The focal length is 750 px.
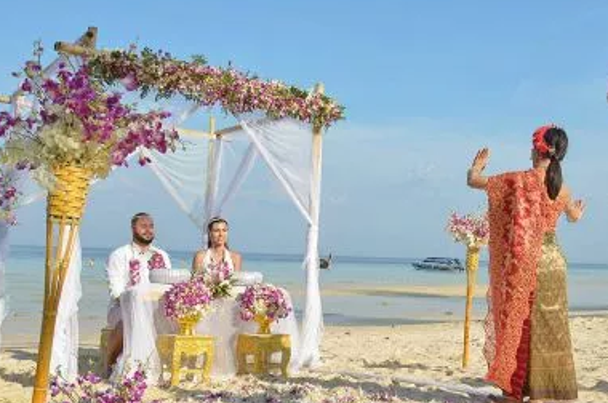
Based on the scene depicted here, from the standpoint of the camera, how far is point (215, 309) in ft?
27.6

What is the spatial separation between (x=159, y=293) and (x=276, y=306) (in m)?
1.24

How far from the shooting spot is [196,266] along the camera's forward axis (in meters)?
8.59

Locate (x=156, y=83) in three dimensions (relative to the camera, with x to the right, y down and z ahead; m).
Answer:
(-1.69, -1.36, 8.85)

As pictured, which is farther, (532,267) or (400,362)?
(400,362)

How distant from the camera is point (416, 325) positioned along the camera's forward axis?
17.3 m

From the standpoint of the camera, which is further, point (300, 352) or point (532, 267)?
point (300, 352)

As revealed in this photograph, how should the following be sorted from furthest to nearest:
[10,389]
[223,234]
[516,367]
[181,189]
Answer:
[181,189]
[223,234]
[10,389]
[516,367]

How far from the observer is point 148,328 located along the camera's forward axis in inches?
307

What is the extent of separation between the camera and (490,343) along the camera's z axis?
20.5 feet

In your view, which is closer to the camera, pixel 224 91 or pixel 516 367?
pixel 516 367

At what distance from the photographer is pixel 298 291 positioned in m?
27.6

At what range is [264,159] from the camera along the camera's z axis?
31.6 ft

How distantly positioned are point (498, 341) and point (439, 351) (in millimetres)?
4967

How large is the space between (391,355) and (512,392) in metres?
4.32

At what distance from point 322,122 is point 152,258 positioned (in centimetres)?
263

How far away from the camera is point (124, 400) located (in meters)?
4.52

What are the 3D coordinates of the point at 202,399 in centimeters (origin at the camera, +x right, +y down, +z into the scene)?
(-89, 175, 680)

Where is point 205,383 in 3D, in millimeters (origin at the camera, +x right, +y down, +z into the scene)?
(-980, 1830, 7750)

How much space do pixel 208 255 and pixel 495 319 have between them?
3702 mm

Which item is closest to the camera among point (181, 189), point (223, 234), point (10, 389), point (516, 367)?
point (516, 367)

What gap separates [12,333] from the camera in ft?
45.9

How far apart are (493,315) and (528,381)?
60 cm
